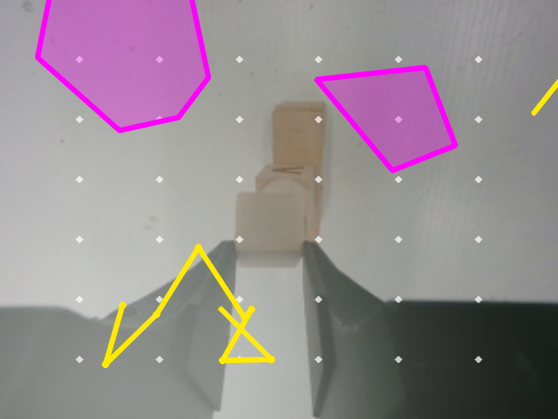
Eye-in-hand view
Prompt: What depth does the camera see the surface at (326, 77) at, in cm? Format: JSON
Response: {"estimate_cm": 22.6}

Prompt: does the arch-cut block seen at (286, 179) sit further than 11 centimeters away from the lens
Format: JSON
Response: {"estimate": true}

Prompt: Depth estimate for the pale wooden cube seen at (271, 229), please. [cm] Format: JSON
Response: {"estimate_cm": 15.3}

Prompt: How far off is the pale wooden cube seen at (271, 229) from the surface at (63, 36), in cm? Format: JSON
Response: {"estimate_cm": 22.5}

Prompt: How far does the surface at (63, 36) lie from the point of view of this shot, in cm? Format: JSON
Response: {"estimate_cm": 24.4}

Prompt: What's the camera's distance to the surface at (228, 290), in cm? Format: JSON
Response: {"estimate_cm": 13.2}

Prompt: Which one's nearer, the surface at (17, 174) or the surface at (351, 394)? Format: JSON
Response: {"estimate": "surface at (351, 394)"}

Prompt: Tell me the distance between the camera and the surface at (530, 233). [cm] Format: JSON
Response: {"estimate_cm": 24.2}

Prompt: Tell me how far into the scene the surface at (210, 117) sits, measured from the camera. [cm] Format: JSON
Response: {"estimate_cm": 24.8}

